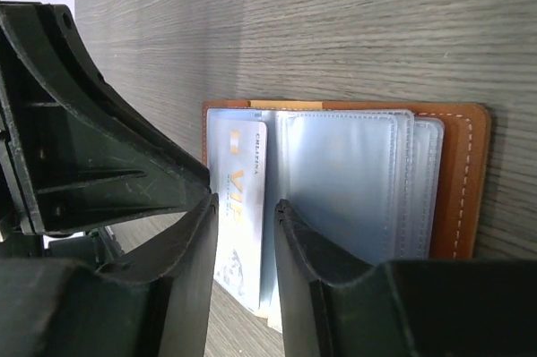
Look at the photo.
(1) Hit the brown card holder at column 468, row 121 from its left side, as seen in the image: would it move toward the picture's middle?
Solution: no
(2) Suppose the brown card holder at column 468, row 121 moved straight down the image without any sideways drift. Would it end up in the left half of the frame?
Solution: no
